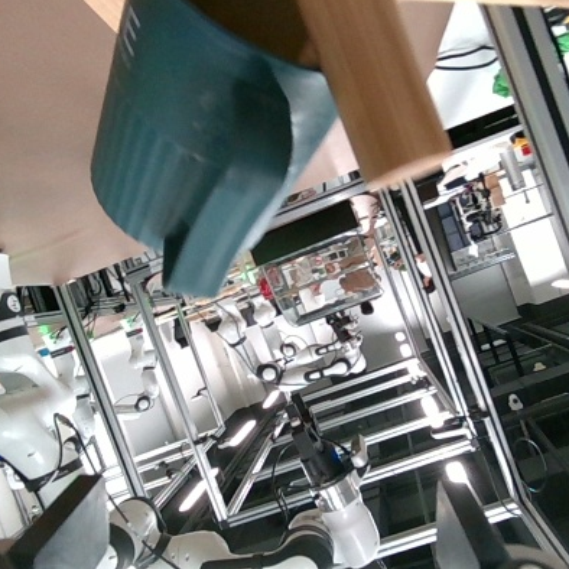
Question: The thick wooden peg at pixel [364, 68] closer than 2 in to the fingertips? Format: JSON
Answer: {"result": false}

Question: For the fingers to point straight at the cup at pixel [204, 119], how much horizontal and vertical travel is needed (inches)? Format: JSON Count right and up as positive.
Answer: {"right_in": -0.7, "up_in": 4.4}

